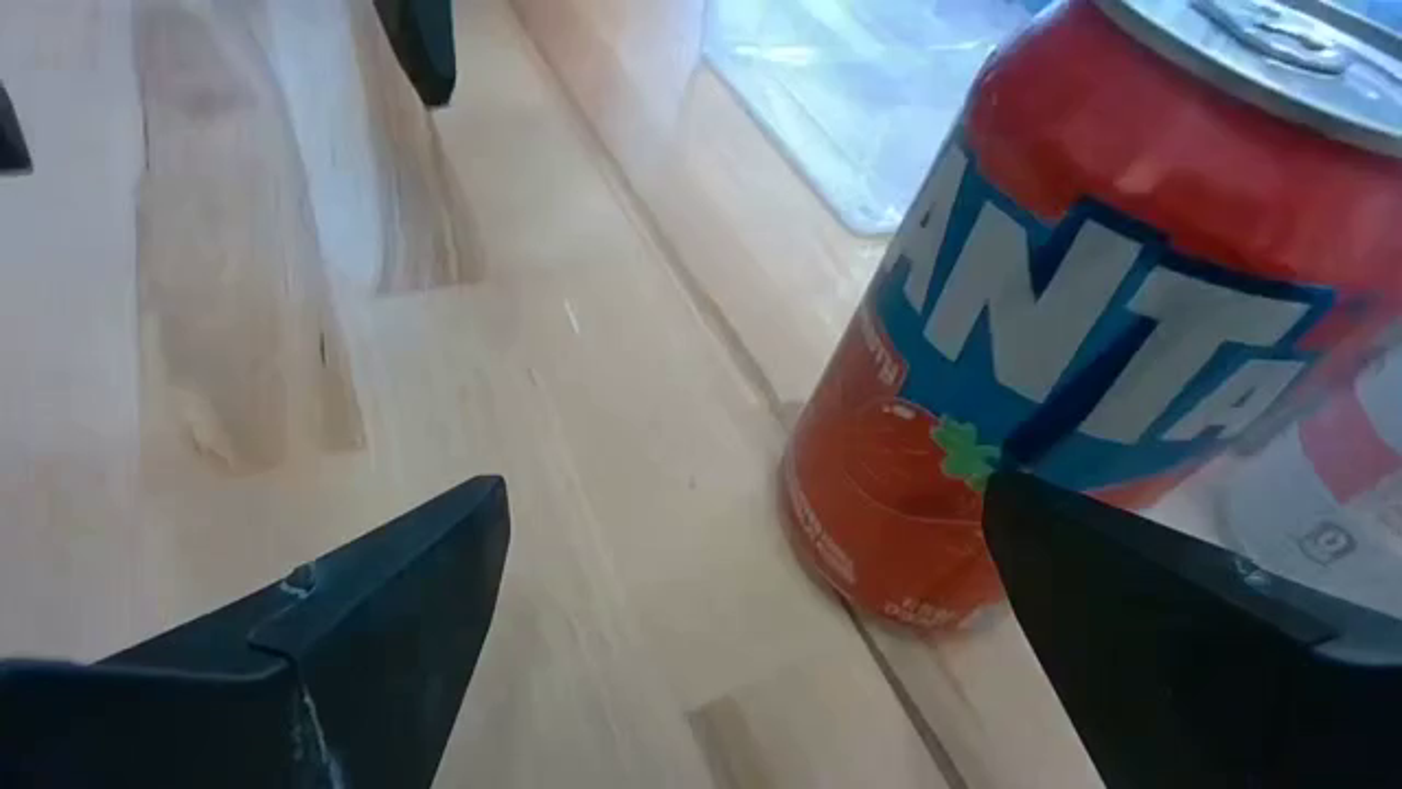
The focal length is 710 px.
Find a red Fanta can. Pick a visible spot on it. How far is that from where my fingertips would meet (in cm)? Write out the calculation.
Where the fingertips would meet: pixel (764, 514), depth ≈ 10.9 cm
Red Fanta can: pixel (1135, 281), depth ≈ 9.1 cm
Forward = object depth − fingertip depth = 9.1 − 10.9 = -1.8 cm
Right of the fingertips ≈ 4.6 cm
Down from the fingertips ≈ -3.3 cm
Distance = √(forward² + right² + down²) = √((-1.8)² + 4.6² + (-3.3)²) = 5.9 cm
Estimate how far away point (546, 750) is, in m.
0.129
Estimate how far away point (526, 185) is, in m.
0.236
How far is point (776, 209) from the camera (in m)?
0.259
